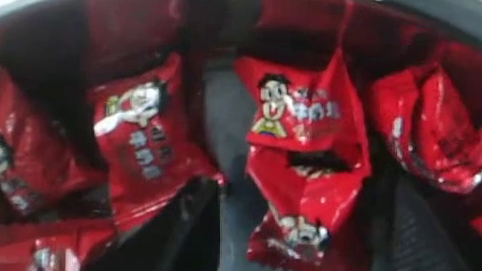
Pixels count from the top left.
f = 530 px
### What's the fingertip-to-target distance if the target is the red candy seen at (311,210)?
0.2 in

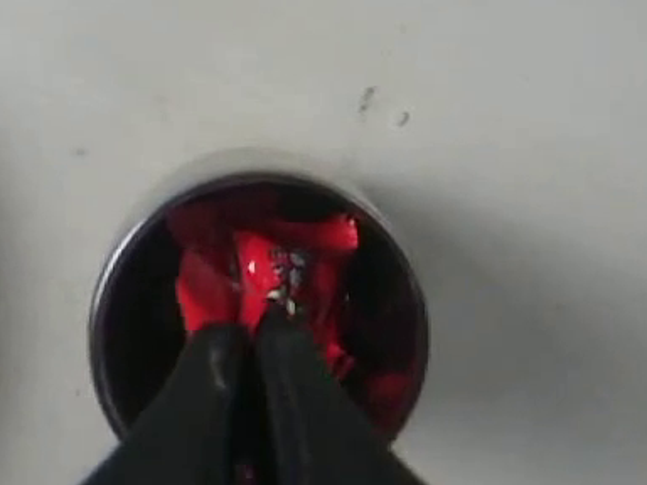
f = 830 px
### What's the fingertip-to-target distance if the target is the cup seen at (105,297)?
2.0 in

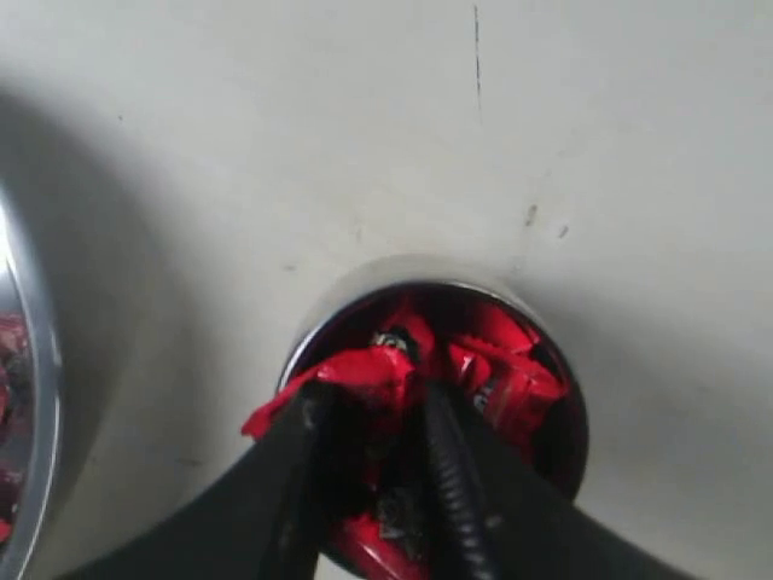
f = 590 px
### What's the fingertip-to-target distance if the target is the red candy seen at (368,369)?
0.5 in

